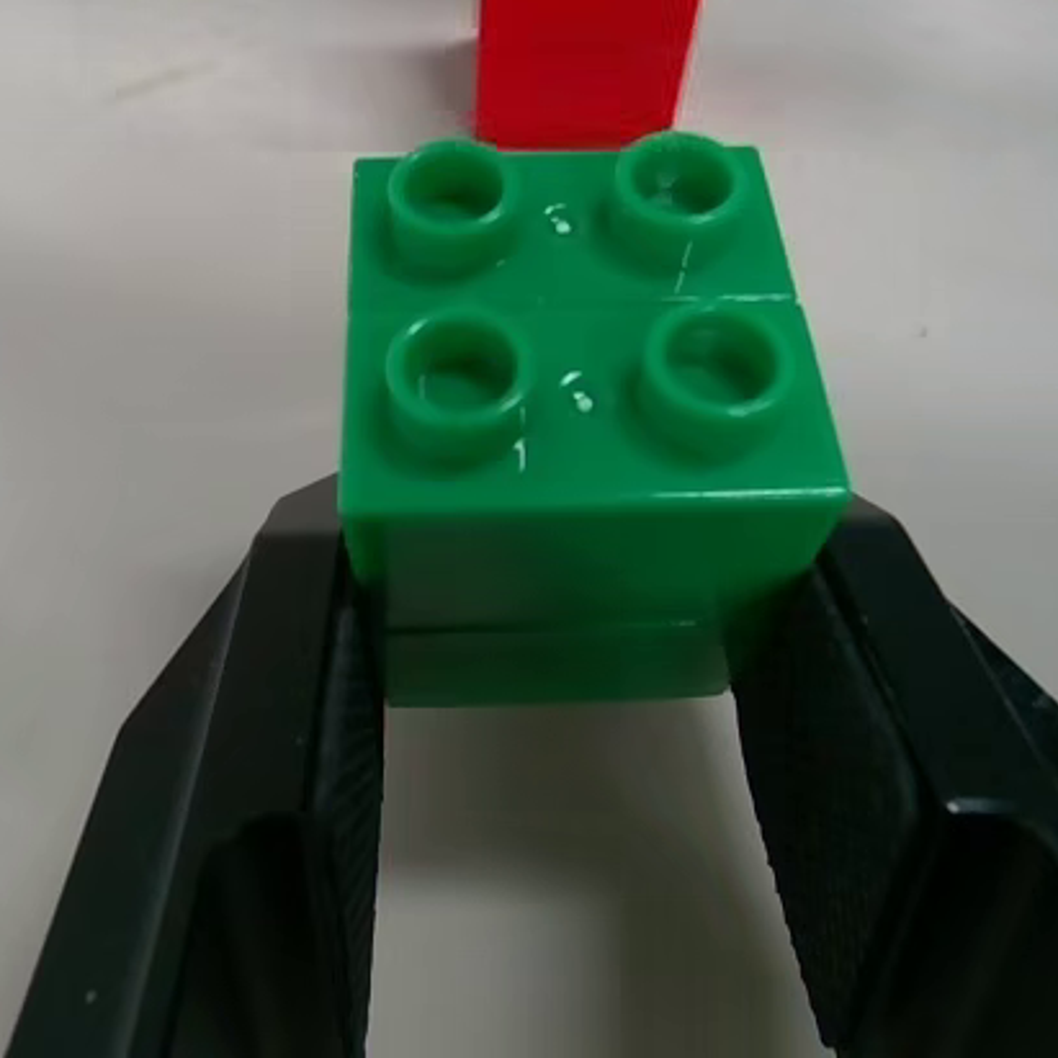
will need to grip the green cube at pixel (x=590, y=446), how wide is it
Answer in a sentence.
A gripper closing on the green cube at pixel (x=590, y=446) needs an opening of about 3.3 cm.

